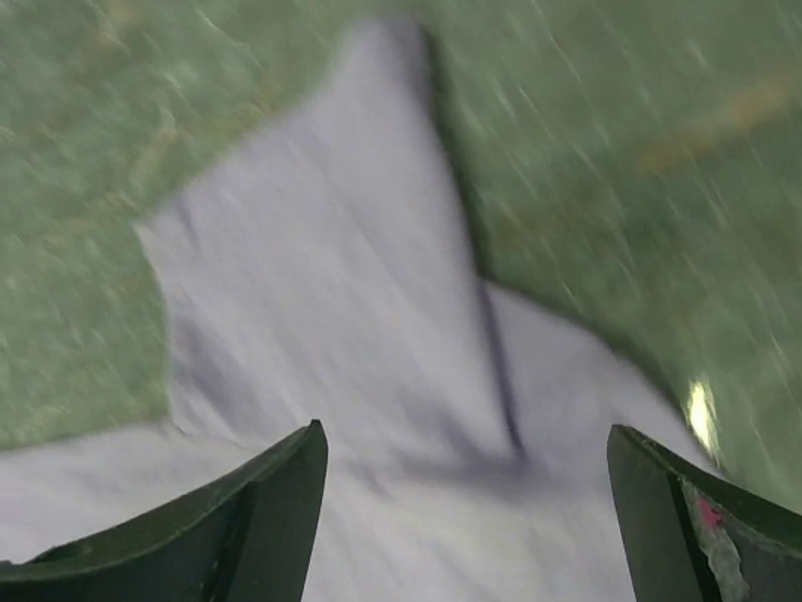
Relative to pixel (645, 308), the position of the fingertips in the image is lower.
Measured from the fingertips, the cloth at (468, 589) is 12.8 centimeters away.
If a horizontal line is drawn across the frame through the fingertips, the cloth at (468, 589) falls below it.
